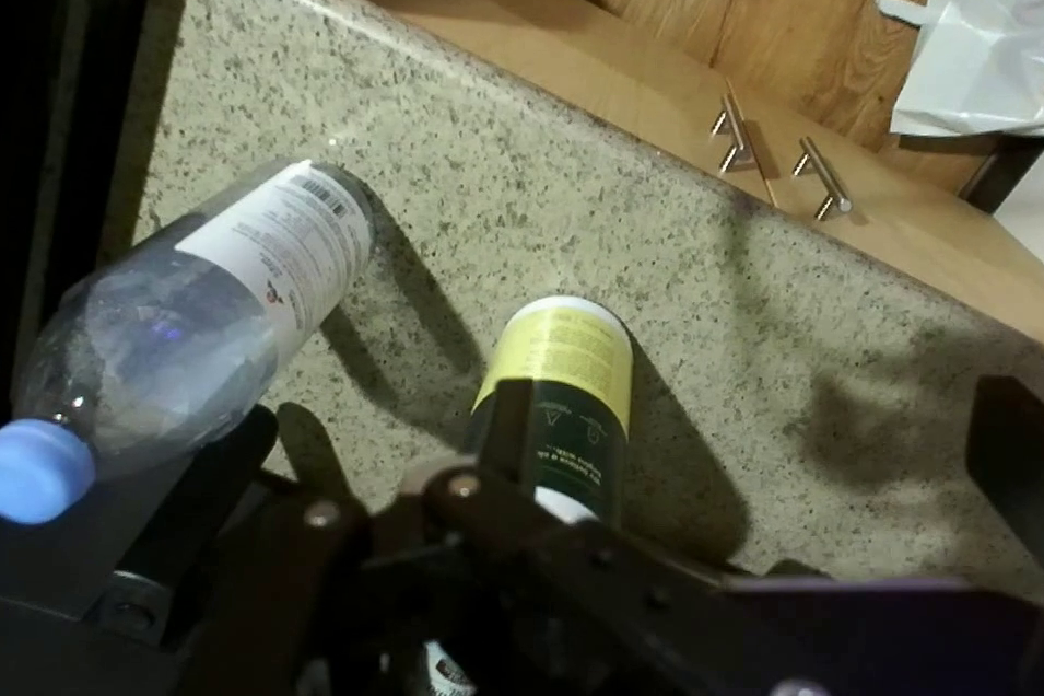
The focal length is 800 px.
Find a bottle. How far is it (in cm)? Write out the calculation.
Position in the image: (168, 338)
Endpoints: (119, 260), (228, 431)
Span in the image = √((228 - 119)² + (431 - 260)²) = 203 px
Physical span ≈ 8.0 cm
Distance = focal length × physical span / span in the image = 800 × 8.0 / 203 = 31.5 cm
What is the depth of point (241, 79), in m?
0.444
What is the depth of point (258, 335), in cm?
33.8
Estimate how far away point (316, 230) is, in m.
0.400
